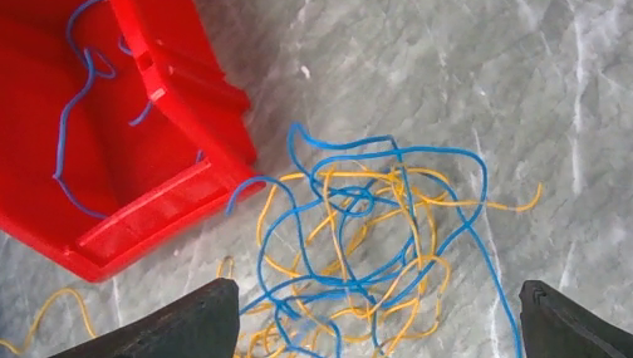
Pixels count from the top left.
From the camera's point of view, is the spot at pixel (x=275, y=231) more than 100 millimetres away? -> yes
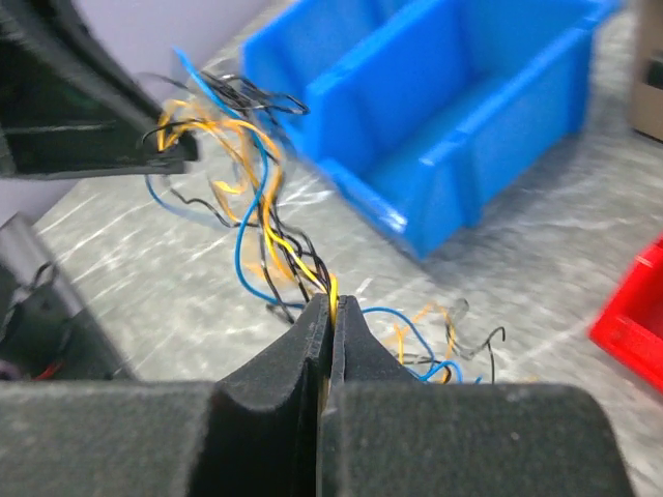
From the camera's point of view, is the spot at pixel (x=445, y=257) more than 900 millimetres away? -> no
